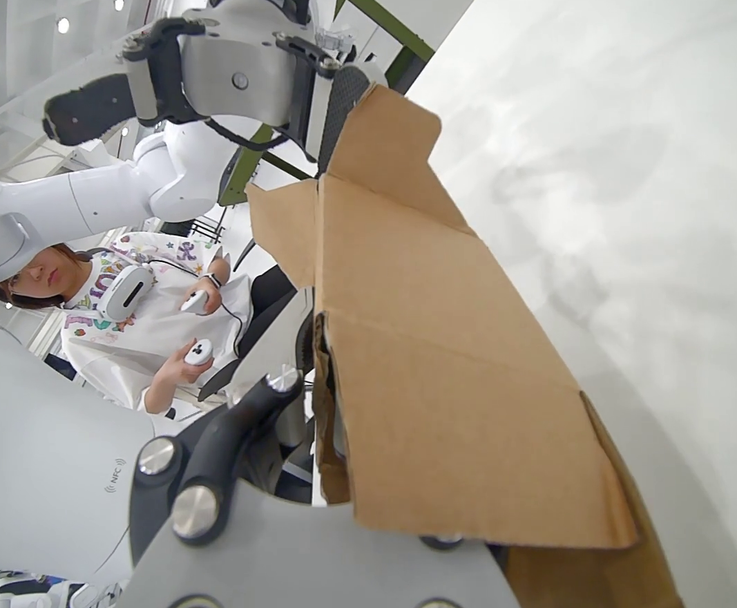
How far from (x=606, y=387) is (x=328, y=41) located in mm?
274

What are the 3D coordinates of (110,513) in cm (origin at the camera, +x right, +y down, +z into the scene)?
(-30.0, 24.7, 35.2)

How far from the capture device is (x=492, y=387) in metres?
0.09

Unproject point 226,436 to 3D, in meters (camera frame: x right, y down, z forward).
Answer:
(-0.031, 0.029, 0.070)

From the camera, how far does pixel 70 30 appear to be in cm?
366.8

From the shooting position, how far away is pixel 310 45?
14.2 cm

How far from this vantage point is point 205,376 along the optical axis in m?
0.82

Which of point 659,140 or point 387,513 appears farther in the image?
point 659,140

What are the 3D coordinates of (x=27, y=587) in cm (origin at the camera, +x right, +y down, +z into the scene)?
(-183.2, 156.7, 147.6)

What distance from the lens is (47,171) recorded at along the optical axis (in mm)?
3914

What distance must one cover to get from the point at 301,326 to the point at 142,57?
14.3 cm

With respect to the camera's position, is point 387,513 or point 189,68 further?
point 189,68

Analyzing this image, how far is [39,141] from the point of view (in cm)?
393.7

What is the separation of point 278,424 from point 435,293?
2.36 inches

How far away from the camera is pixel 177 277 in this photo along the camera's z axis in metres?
0.83

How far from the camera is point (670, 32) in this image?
19.3 cm

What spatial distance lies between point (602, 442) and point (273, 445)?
9.5cm

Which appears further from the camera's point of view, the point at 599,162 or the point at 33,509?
the point at 33,509

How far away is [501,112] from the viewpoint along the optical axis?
30.9cm

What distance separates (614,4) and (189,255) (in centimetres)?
96.8

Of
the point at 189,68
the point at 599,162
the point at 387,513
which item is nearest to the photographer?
the point at 387,513

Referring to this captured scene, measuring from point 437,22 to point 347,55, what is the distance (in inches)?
49.38

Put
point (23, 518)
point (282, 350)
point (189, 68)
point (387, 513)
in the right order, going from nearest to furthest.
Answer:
point (387, 513) < point (282, 350) < point (189, 68) < point (23, 518)
